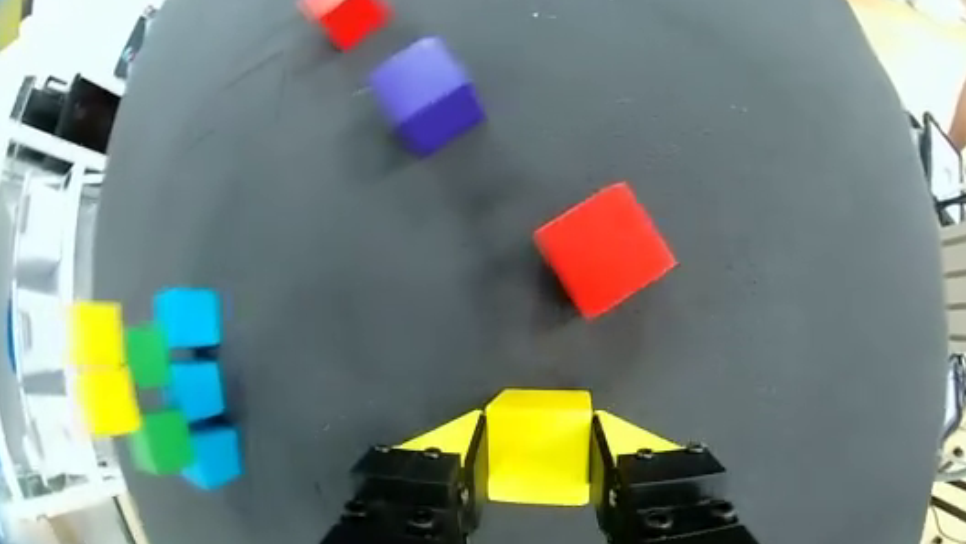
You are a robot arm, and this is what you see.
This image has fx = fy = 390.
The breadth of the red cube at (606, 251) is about 3.1 centimeters.
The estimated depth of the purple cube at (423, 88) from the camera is 11.9 centimeters.
